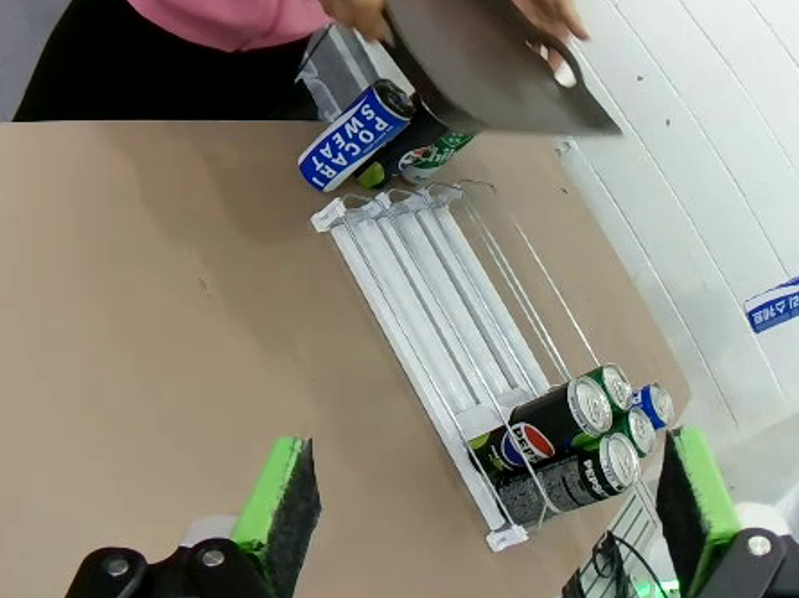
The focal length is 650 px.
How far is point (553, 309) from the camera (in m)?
0.885
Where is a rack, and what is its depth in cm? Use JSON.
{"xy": [462, 295], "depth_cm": 74.4}
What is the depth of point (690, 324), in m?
1.964
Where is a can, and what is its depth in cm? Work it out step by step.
Position in the image: (379, 115)
Endpoints: (311, 183), (402, 92)
Apparent size = √((402 - 311)² + (183 - 92)²) = 129 px
Physical size ≈ 13.4 cm
Distance = focal length · physical size / apparent size = 650 · 13.4 / 129 = 67.5 cm
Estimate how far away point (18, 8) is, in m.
1.574
